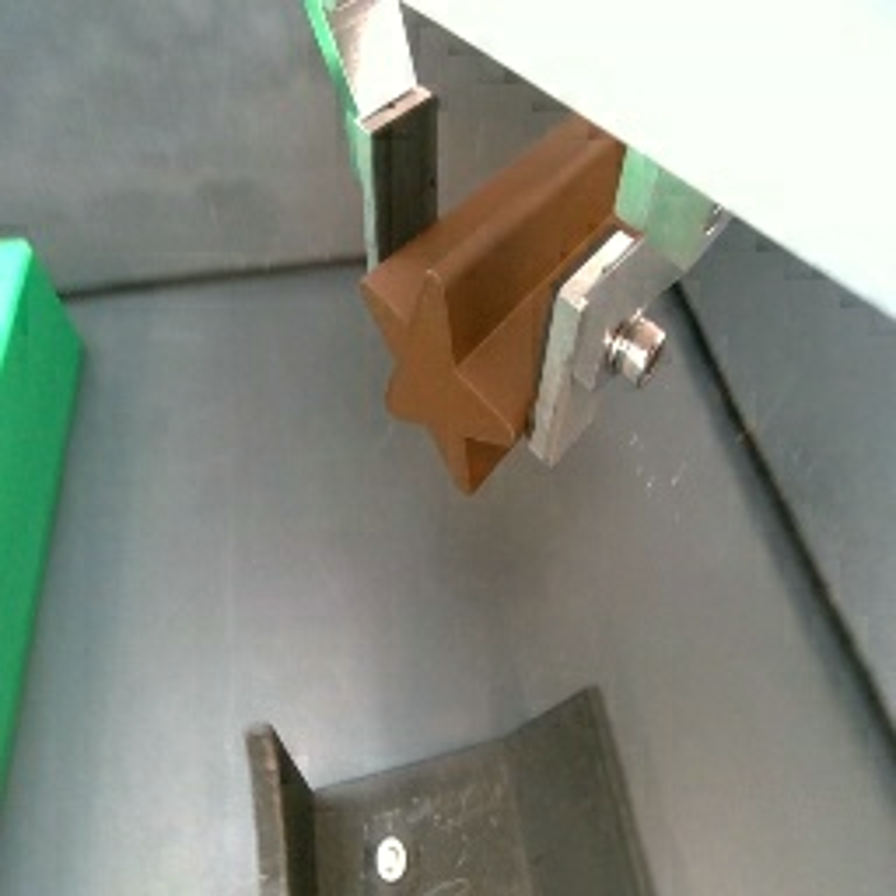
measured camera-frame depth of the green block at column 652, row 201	99 mm
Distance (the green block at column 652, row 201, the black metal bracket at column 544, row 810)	152 mm
